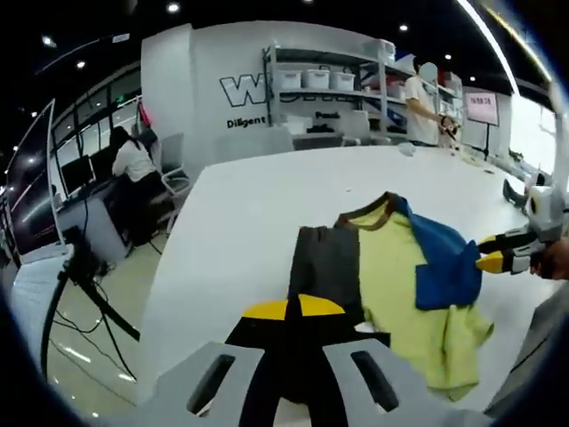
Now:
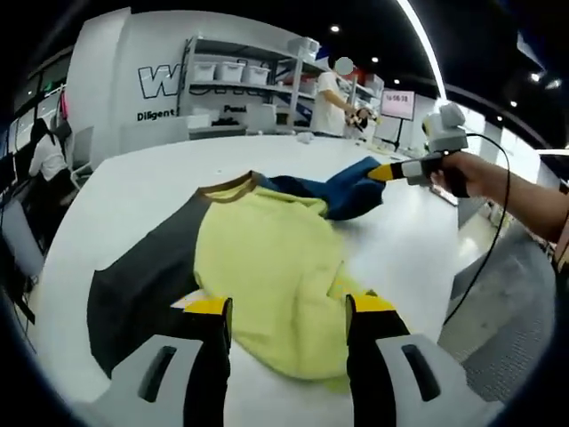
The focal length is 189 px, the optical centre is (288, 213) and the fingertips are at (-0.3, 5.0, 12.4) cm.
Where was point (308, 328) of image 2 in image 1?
[453, 352]
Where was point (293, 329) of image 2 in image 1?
[443, 353]
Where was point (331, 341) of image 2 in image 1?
[464, 361]
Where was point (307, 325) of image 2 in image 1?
[453, 350]
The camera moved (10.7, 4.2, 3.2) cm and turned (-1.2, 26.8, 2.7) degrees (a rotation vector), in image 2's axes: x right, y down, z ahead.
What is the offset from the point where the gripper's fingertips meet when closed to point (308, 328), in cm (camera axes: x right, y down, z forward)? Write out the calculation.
Match in image 1: (453, 352)
Lens distortion: too large to triangulate
Depth by eye ~ 13.8 cm
Right of the camera ~ 1.6 cm
Down from the camera ~ 9.7 cm
Offset = (right, down, depth) - fingertips = (1.6, 9.7, 13.8) - (-0.3, 5.0, 12.4) = (1.9, 4.7, 1.4) cm
Would closing now pinch that exact spot? no
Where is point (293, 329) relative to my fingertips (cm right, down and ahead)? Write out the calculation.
Match in image 1: (443, 353)
Lens distortion: too large to triangulate
Depth by eye ~ 15.0 cm
Right of the camera ~ 0.5 cm
Down from the camera ~ 10.7 cm
Offset = (right, down, depth) - fingertips = (0.5, 10.7, 15.0) - (-0.3, 5.0, 12.4) = (0.8, 5.7, 2.6) cm
Would closing now pinch that exact spot? no
